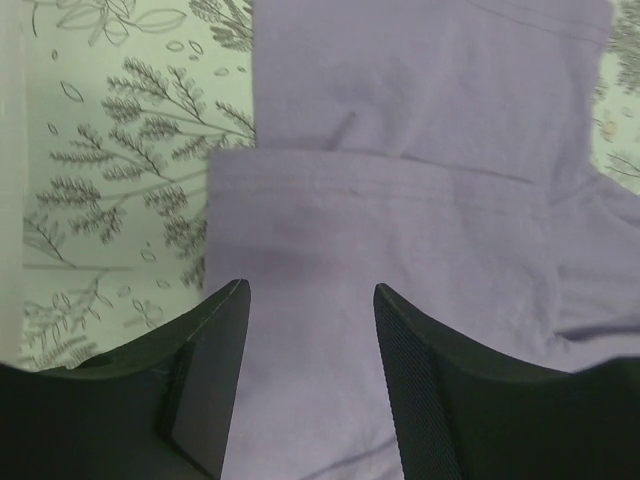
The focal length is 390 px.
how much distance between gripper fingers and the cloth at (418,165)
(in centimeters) around 9.8 centimeters
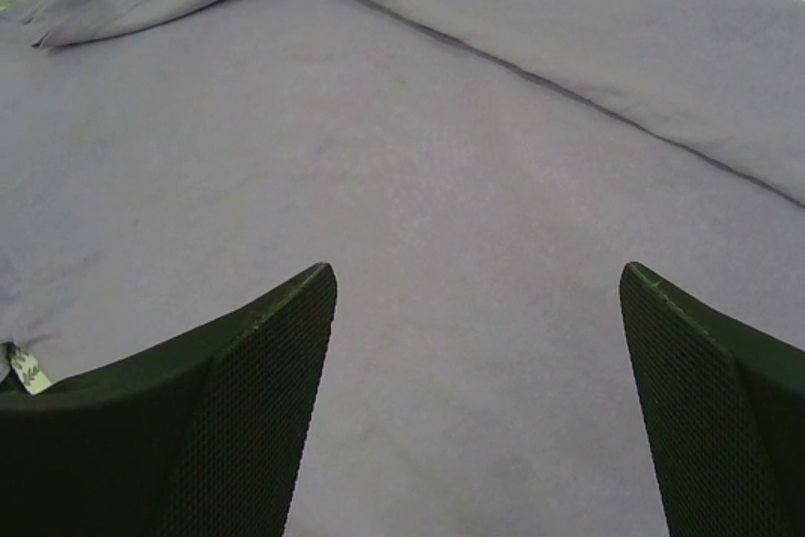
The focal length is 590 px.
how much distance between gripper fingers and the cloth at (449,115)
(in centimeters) around 18.1 centimeters
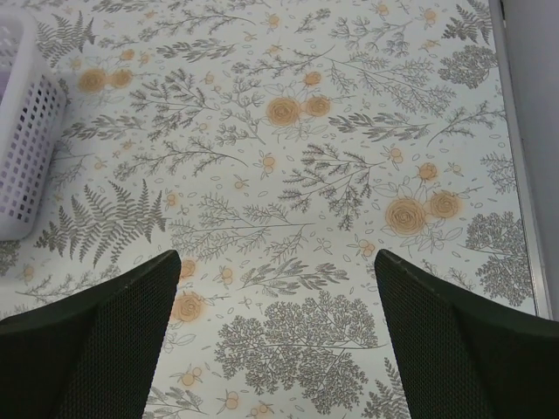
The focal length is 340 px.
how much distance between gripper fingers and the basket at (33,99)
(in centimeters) around 36.5 centimeters
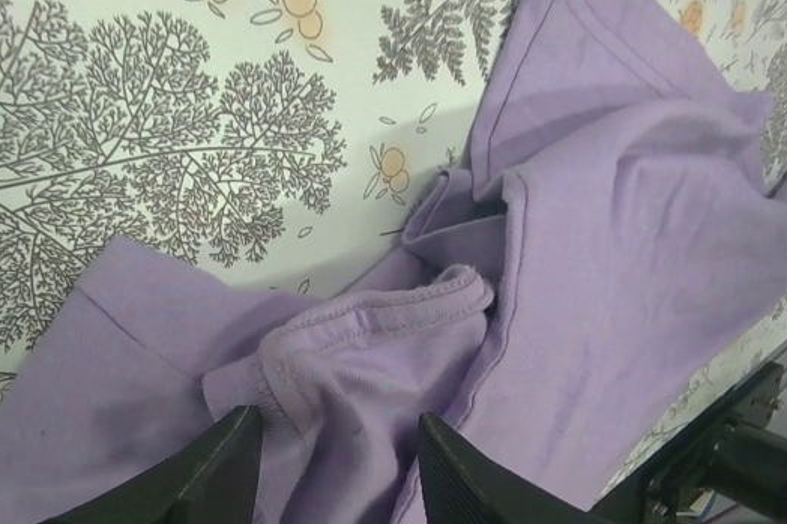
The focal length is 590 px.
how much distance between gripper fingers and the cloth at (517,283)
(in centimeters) around 7.4 centimeters
